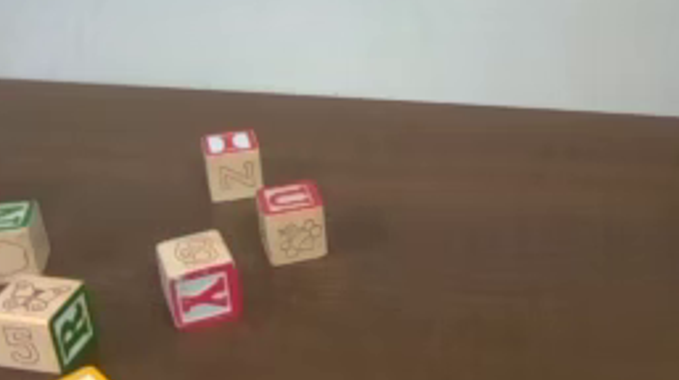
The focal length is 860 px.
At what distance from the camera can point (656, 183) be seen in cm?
51.0

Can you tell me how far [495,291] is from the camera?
1.386ft

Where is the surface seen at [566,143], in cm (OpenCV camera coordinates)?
(15.5, -3.1, 56.5)

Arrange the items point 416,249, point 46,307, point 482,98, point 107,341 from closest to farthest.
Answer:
point 46,307 → point 107,341 → point 416,249 → point 482,98

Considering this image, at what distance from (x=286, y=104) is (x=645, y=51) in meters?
0.262

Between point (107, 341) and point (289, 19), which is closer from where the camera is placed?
point (107, 341)

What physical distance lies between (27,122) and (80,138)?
5.1 cm

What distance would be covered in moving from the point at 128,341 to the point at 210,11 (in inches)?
12.11

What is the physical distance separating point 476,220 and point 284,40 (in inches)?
9.18

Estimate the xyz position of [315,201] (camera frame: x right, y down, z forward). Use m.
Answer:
(-0.010, 0.006, 0.447)

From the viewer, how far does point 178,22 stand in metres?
0.654

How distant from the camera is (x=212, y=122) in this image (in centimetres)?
62.1

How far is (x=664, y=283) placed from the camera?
1.376 feet

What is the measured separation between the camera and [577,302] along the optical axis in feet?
1.348

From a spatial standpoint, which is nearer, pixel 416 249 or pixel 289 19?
pixel 416 249

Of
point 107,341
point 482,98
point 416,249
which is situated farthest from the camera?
point 482,98

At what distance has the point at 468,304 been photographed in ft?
1.362

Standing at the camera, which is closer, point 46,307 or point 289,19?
point 46,307

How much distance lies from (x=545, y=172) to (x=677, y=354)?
185mm

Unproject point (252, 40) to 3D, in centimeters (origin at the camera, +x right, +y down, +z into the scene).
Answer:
(-6.0, -10.9, 64.7)

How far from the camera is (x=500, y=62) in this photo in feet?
1.997

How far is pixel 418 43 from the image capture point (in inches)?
24.30

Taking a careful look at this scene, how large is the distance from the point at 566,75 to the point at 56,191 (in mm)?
344
